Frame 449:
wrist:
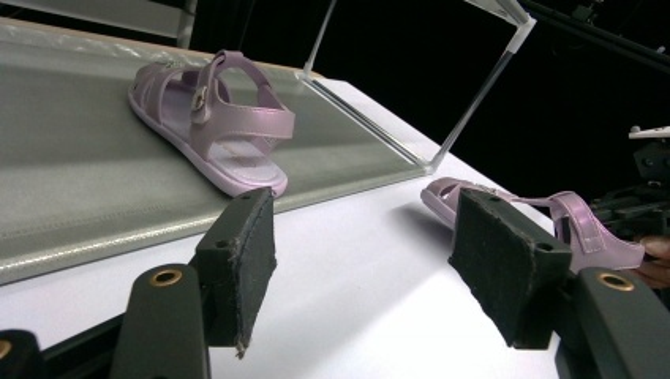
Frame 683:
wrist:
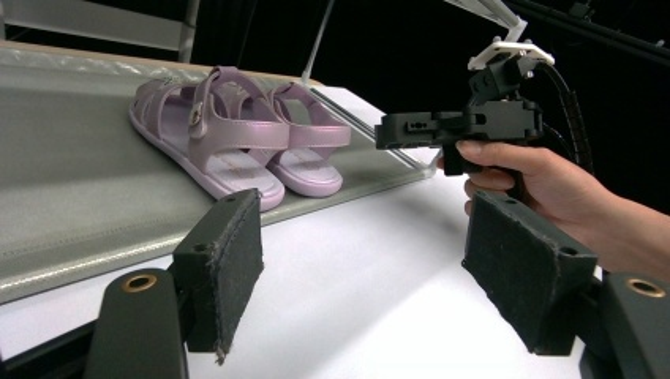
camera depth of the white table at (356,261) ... 25.2 cm
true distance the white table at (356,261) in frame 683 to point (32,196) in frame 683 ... 19.9 cm
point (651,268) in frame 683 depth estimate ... 26.2 cm
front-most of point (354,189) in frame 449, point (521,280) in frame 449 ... point (521,280) in frame 449
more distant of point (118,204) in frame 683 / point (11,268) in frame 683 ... point (118,204) in frame 683
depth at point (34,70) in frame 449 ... 25.8 cm
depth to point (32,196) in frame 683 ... 18.7 cm
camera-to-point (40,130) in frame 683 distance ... 23.3 cm
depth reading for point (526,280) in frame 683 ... 7.6 cm
